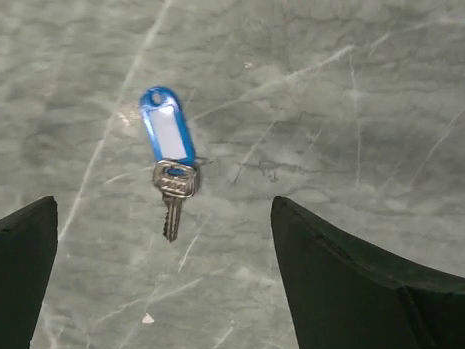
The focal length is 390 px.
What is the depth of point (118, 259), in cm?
25.6
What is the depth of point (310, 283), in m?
0.11
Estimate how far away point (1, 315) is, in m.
0.10
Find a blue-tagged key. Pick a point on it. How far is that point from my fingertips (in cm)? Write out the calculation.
Where the fingertips would meet: pixel (163, 206), depth ≈ 14.9 cm
Blue-tagged key: pixel (164, 120), depth ≈ 21.0 cm
Forward = object depth − fingertip depth = 21.0 − 14.9 = 6.1 cm
Right of the fingertips ≈ -0.2 cm
Down from the fingertips ≈ -3.8 cm
Distance = √(forward² + right² + down²) = √(6.1² + (-0.2)² + (-3.8)²) = 7.2 cm
